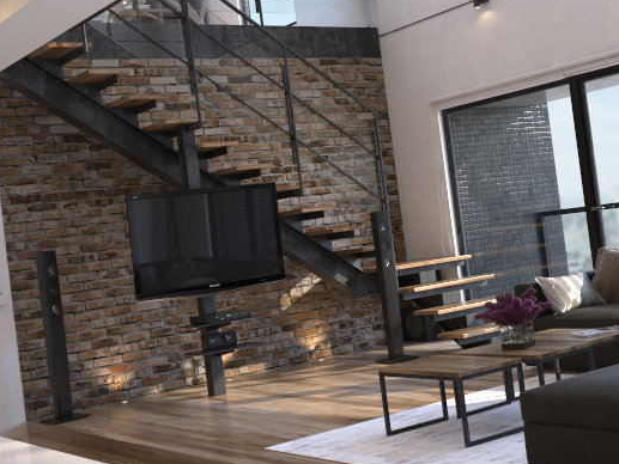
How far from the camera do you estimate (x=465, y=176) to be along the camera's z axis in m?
9.24

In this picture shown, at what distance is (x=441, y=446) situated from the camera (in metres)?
5.02

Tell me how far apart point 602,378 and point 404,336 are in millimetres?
5793

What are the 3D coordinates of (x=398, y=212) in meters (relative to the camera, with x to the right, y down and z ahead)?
(0.83, -0.19, 9.92)

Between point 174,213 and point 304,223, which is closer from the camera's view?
point 174,213

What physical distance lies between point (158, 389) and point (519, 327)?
153 inches

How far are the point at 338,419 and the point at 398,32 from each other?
15.1 feet

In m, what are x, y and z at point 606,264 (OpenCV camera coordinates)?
(2.01, 0.22, 7.06)

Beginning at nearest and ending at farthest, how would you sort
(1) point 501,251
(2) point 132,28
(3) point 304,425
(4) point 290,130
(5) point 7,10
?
1. (5) point 7,10
2. (3) point 304,425
3. (2) point 132,28
4. (4) point 290,130
5. (1) point 501,251

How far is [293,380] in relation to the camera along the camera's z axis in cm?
812

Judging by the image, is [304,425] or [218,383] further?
[218,383]

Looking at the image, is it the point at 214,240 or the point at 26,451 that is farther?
the point at 214,240

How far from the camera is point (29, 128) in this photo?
26.5 feet

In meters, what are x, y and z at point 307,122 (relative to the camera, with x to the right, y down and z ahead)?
(-0.02, -0.85, 8.28)

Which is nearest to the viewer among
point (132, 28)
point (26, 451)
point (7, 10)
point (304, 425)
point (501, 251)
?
point (26, 451)

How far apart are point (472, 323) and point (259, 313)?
181cm

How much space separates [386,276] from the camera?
8423mm

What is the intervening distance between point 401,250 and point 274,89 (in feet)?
8.05

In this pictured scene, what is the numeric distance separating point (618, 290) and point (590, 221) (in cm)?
124

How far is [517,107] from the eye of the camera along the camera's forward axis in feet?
28.2

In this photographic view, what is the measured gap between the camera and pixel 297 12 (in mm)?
9386

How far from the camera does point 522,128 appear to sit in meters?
8.59

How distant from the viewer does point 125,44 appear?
7498mm
